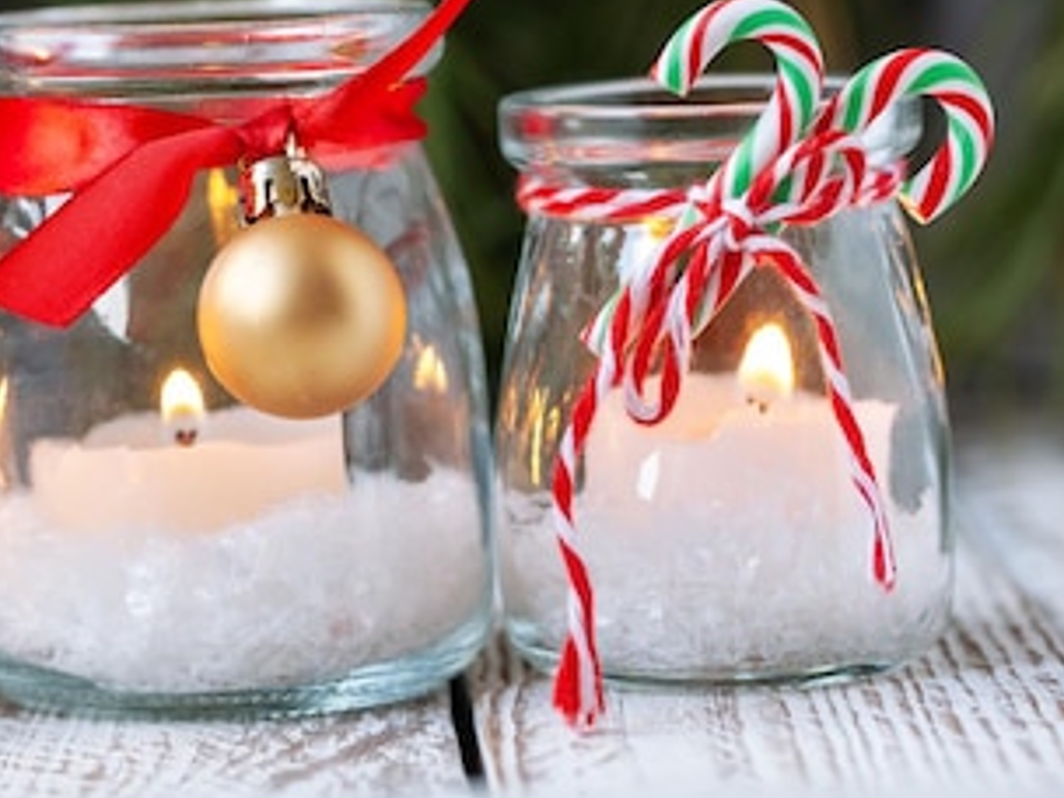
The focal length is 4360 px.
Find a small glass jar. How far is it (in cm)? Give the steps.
Pixel: (208, 481)
Endpoints: (187, 5), (229, 712)
Size in the image = sqrt((229 - 187)^2 + (712 - 5)^2) = 708 px
Real size: about 8.5 cm
Distance = focal length * real size / size in the image = 4360 * 8.5 / 708 = 52.3 cm
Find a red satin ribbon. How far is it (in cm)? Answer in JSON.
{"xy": [166, 162], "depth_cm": 51.8}
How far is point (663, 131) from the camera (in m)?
0.53
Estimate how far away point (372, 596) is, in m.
0.52
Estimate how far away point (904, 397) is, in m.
0.53
